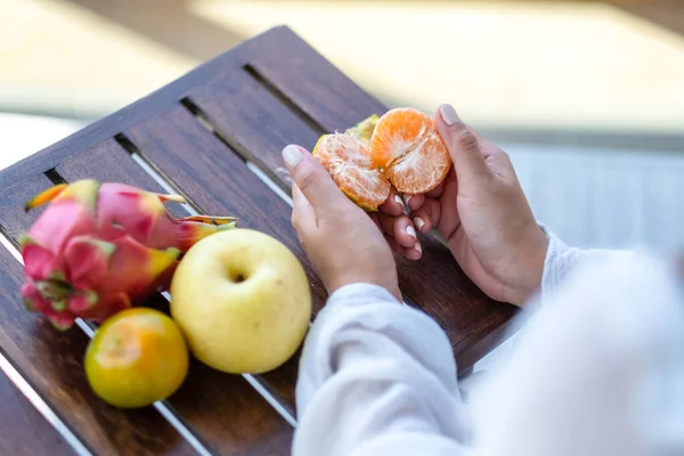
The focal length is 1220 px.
is pixel column 560, row 360 more distant from the lens than the pink dragon fruit at column 104, row 250
Return a boolean.
false
Which is the far one, the yellow apple or pixel column 677, row 316? Reply in plain English.
The yellow apple is deeper.
Q: distance between the yellow apple at column 241, row 301 and the pink dragon fruit at column 104, row 250? Reply in plain English.
Close to 8.7 cm.
which is deeper pixel column 287, row 133 or pixel column 270, row 277
Reply in plain English.
Pixel column 287, row 133, by depth.
Say the depth of the citrus fruit at column 136, row 358. Reply in plain English.
It's 71.9 cm away.
Judging from the image, how far is pixel column 270, row 277 from the citrus fruit at column 136, row 358? Reply in plain English.
9.4 cm
